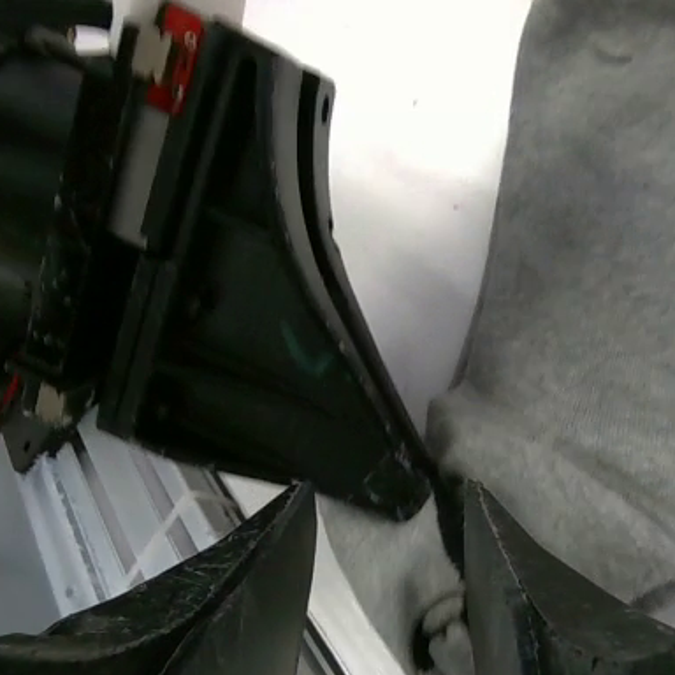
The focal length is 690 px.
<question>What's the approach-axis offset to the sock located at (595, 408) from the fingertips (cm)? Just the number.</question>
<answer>4.1</answer>
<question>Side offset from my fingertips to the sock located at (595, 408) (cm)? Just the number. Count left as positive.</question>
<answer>-5.5</answer>
